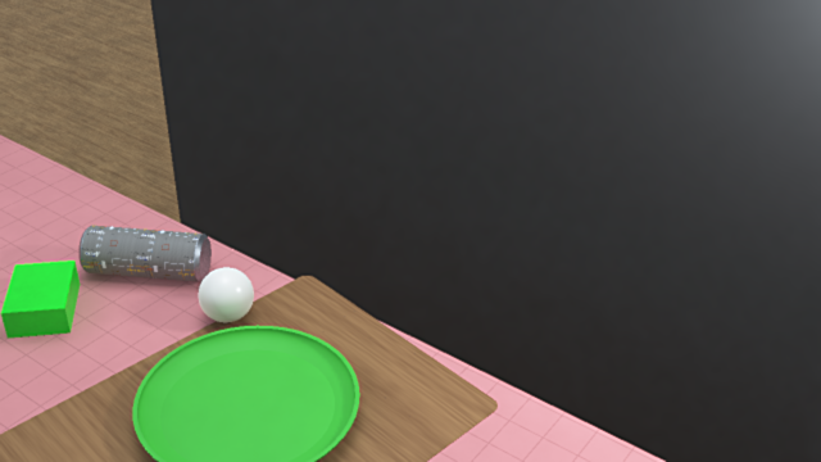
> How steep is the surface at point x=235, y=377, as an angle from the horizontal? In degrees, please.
0
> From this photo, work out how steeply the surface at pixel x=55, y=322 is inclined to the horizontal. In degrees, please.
90
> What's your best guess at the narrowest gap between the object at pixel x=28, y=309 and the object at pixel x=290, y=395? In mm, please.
121
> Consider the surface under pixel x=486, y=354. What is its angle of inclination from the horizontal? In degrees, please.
90
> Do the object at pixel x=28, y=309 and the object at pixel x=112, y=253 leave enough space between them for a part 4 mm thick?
Yes
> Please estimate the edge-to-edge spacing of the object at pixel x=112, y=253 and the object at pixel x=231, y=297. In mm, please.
30
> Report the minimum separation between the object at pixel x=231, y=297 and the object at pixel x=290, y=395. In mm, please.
13
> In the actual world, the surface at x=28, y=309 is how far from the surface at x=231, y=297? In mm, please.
202
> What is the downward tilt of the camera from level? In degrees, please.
34
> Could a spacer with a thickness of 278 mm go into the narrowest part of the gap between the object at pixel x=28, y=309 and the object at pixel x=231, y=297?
No
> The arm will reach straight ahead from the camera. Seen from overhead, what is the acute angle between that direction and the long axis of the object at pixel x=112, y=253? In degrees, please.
85
